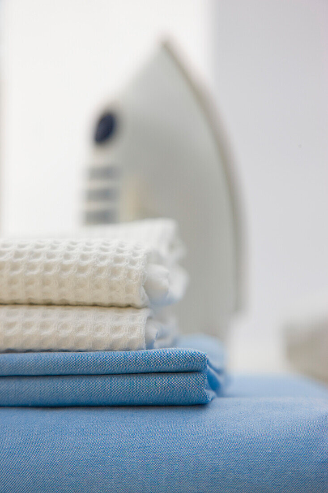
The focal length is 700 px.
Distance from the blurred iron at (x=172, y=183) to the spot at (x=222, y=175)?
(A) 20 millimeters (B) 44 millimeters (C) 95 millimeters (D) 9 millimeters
(B) 44 millimeters
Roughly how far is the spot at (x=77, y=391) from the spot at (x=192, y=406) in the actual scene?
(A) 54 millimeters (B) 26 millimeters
(A) 54 millimeters
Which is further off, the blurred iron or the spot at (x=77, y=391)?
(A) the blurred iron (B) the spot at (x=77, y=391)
(A) the blurred iron
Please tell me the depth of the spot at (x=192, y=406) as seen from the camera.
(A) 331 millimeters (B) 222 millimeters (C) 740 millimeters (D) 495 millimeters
(A) 331 millimeters
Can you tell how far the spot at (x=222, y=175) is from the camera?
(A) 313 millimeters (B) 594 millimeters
(B) 594 millimeters
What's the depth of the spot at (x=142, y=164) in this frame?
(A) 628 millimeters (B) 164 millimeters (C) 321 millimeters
(A) 628 millimeters
